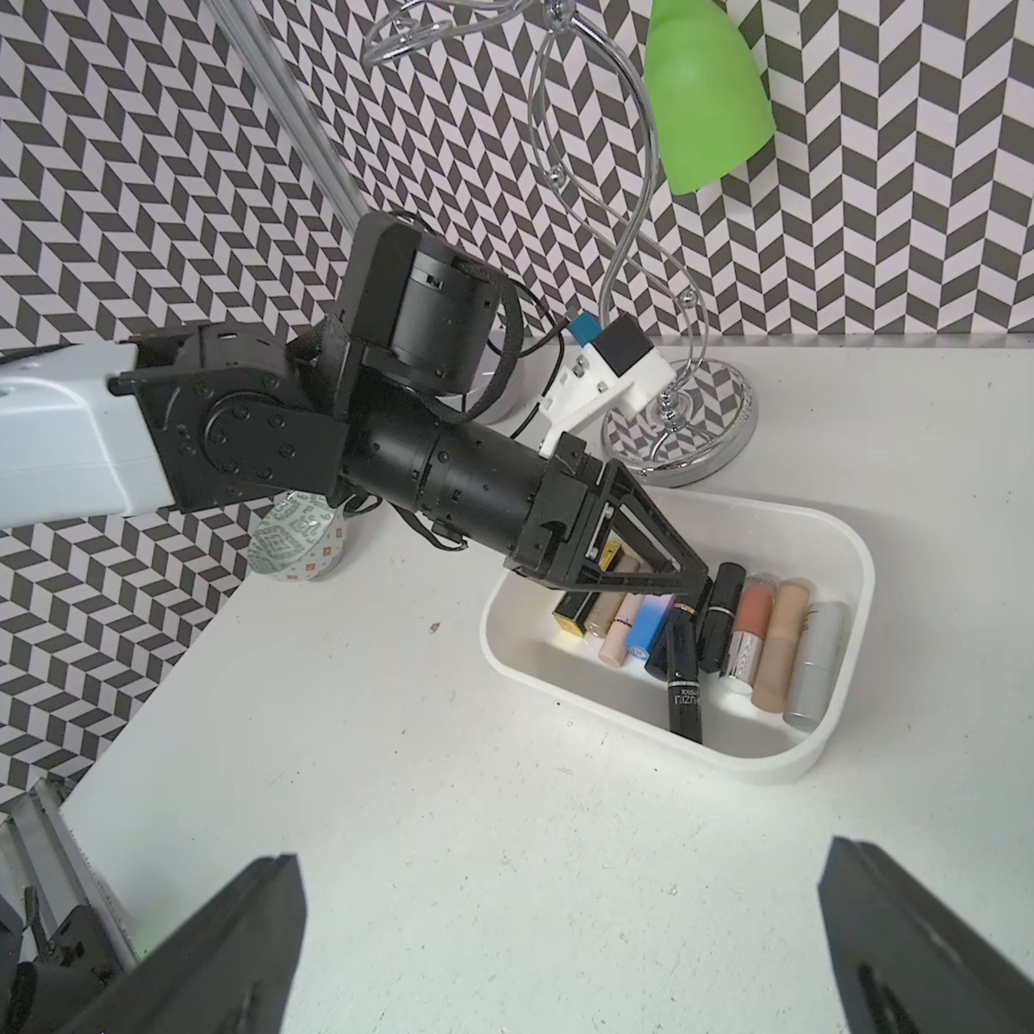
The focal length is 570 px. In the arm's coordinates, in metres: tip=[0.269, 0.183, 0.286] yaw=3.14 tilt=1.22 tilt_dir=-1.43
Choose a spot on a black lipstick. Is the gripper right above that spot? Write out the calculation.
Black lipstick: pixel (686, 692)
Going straight down, the gripper lands at: (743, 1025)
Error right in the image ≈ 0.005 m (as if seen from straight overhead; perspective puts the point's pixel left of the landing spot)
Error up in the image ≈ 0.159 m
Image right, in the arm's axes = (cos(yaw), sin(yaw)) = (cos(3.14), sin(3.14)) = (-1.000, 0.002)
Image up, in the arm's axes = (-sin(yaw), cos(yaw)) = (-0.002, -1.000)
Move = error right * image right + error up * image up = 0.005 * (-1.000, 0.002) + 0.159 * (-0.002, -1.000) = (-0.005, -0.159) m
New position = tip + move = (0.269, 0.183) + (-0.005, -0.159) = (0.264, 0.024) m
Length of the move = sqrt((-0.005)^2 + (-0.159)^2) = 0.159 m
Lined up (within 0.02 m)? 0.159 >= 0.02, so no
